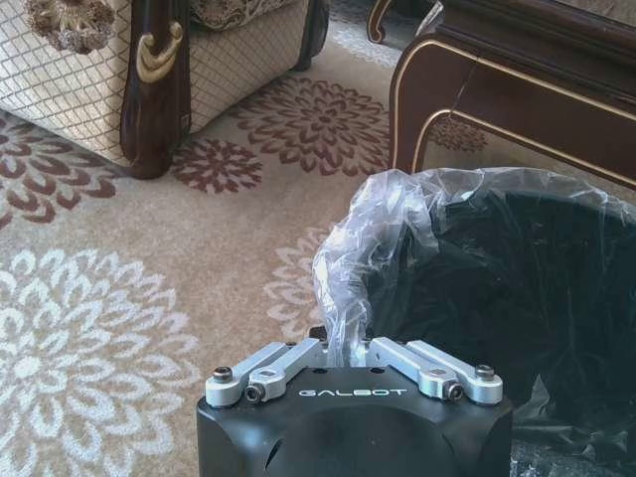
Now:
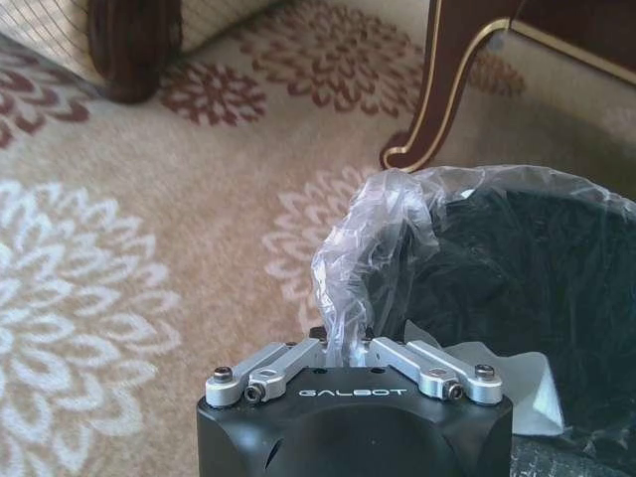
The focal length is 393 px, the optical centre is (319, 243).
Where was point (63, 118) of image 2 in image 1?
[94, 195]
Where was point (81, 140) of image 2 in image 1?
[111, 212]
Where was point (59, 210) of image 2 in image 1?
[96, 271]
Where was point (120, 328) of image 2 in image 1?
[151, 367]
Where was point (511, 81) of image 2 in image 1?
[473, 139]
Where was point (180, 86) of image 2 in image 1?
[189, 162]
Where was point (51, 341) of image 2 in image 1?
[96, 380]
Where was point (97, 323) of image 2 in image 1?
[133, 364]
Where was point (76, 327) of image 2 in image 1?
[115, 368]
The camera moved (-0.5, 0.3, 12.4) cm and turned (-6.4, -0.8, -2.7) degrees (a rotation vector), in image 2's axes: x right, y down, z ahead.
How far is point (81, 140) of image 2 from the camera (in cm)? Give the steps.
Same point in image 1: (111, 212)
Lens distortion: small
Without the rotation = (111, 212) rotated by (6.4, 0.8, 2.7) degrees = (117, 158)
Shift in x = 117 - 81 = 36 px
Pixels from centre = 117 - 319 = -202 px
Depth = (focal length * move right - pixels from centre * move ahead) / shift = (393 * (-0.5) - (-202) * 12.4) / 36 = (-196.5 - (-2504.8)) / 36 = 2308.3 / 36 = 64.1 cm
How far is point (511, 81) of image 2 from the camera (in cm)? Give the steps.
Same point in image 1: (473, 139)
Lens distortion: small
Without the rotation = (473, 139) rotated by (6.4, 0.8, 2.7) degrees = (491, 98)
Shift in x = 491 - 511 = -20 px
Pixels from centre = 491 - 319 = 172 px
Depth = (focal length * move right - pixels from centre * move ahead) / shift = (393 * (-0.5) - 172 * 12.4) / (-20) = (-196.5 - 2132.8) / (-20) = -2329.3 / (-20) = 116.5 cm
